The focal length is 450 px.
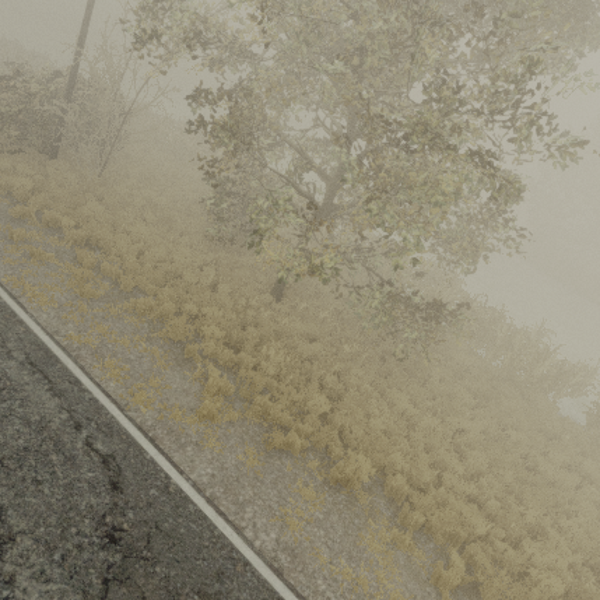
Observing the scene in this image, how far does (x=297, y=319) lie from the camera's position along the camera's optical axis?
1410 cm

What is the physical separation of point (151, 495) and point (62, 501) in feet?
4.24

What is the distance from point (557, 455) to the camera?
12.8 metres

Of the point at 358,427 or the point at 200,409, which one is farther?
the point at 358,427

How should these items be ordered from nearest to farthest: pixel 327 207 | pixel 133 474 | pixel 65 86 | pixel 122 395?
1. pixel 133 474
2. pixel 122 395
3. pixel 327 207
4. pixel 65 86

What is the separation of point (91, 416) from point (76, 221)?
8478 mm

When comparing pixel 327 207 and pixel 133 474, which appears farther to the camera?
pixel 327 207

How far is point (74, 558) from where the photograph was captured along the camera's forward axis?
6015mm

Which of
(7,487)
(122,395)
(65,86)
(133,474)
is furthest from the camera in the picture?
(65,86)

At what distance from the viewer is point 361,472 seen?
9378 mm

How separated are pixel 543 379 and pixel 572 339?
40.9 feet

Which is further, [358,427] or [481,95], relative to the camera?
[358,427]

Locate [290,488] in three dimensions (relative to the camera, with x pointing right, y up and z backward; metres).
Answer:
(-0.22, -3.44, -8.74)

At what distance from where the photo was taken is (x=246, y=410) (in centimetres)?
999

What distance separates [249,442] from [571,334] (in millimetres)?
23757

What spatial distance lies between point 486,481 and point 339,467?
13.2 ft

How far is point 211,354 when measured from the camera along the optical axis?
11005mm

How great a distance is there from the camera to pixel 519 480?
1192 centimetres

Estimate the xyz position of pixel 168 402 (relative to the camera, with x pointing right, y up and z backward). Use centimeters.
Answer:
(-271, -204, -926)

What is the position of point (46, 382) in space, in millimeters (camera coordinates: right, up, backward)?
(-4664, -1484, -8150)

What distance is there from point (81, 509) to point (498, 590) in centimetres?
692

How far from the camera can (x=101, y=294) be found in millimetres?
11382

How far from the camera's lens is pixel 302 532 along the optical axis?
810 centimetres
